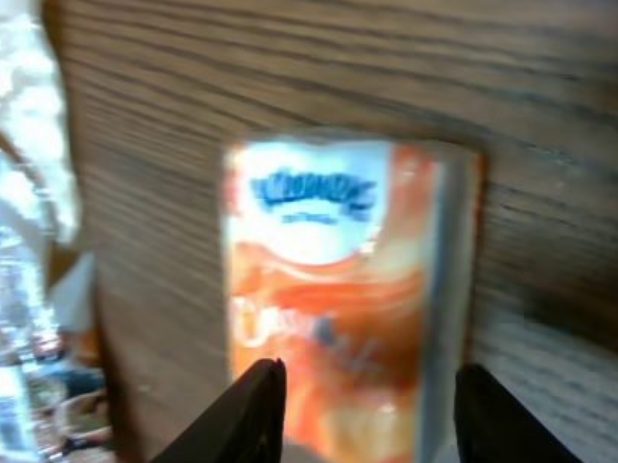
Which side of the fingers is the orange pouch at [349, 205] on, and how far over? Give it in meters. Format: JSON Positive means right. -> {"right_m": -0.005}
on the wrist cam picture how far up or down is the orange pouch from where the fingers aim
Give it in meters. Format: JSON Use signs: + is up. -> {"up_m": 0.031}
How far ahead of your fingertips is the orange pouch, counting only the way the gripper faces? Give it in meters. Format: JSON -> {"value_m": 0.015}
